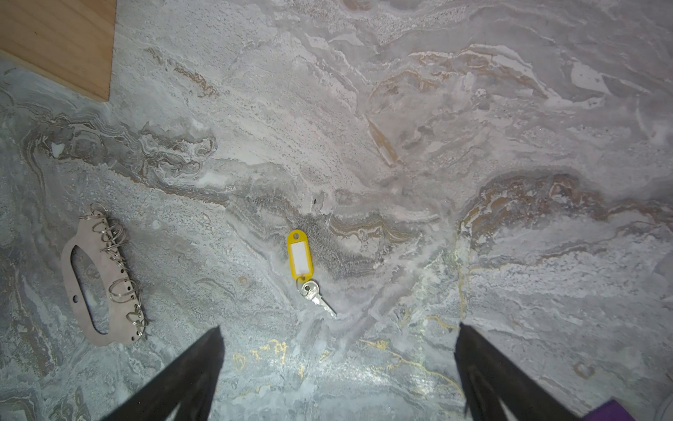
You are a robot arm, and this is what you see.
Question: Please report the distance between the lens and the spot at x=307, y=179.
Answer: around 9.6 inches

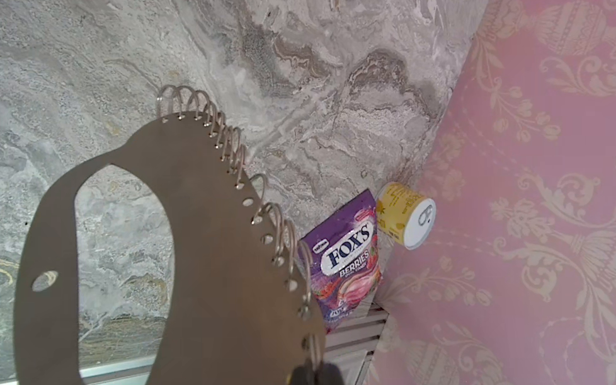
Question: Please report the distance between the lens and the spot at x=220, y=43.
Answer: around 14.6 inches

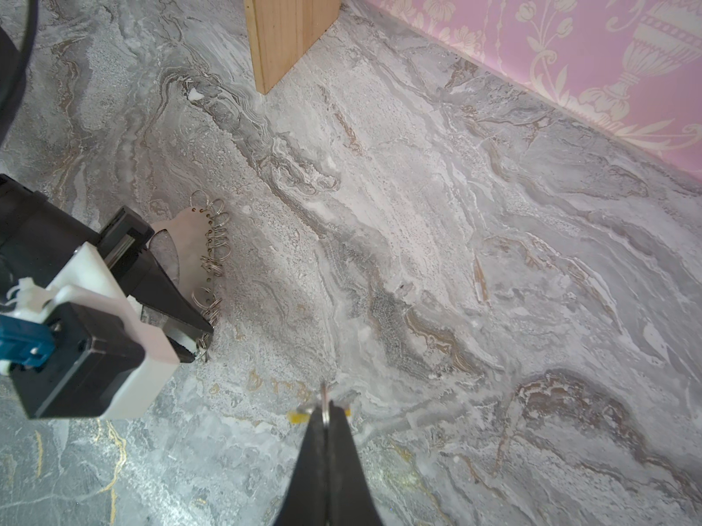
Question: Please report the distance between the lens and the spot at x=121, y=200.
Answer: around 11.7 inches

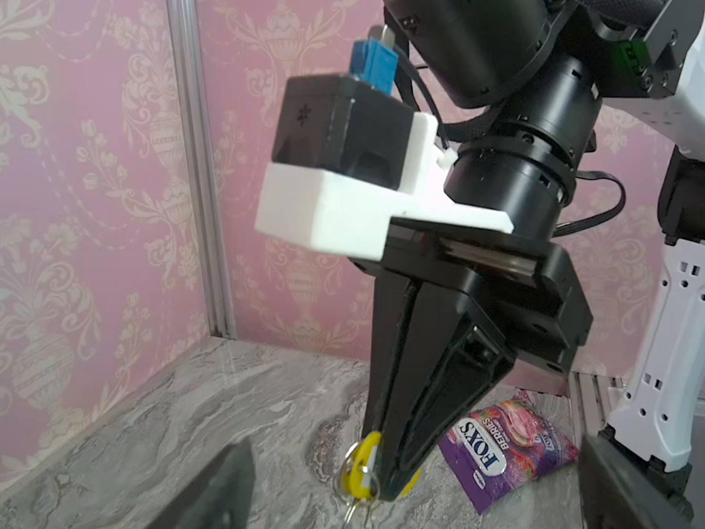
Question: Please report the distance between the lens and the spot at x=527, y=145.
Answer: around 7.0 inches

